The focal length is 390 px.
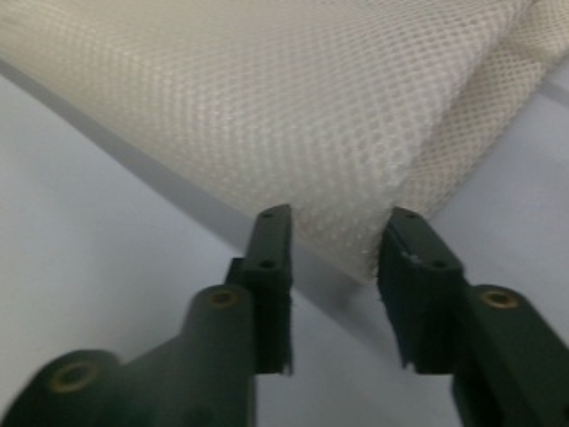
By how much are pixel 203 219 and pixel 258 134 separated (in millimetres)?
49

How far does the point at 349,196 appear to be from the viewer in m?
0.098

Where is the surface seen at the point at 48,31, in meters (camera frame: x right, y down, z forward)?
(-0.099, -0.077, 0.166)

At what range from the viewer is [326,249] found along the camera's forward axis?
0.111 meters

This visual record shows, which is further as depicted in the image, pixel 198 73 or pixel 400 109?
pixel 198 73

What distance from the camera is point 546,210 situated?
14.3 centimetres

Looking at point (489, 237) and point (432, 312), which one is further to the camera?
point (489, 237)

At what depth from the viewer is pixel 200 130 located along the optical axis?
12.3 centimetres

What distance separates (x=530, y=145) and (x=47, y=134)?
20.4cm

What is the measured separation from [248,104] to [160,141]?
1.58 inches

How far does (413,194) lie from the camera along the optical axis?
136 mm

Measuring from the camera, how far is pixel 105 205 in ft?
0.496

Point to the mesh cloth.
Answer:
[281, 114]

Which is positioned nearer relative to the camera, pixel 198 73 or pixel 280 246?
pixel 280 246

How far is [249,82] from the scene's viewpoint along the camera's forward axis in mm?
129

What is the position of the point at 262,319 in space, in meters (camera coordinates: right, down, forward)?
(-0.004, 0.020, 0.075)

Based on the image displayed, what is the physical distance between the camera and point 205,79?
132 mm

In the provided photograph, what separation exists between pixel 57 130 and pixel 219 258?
0.094 m
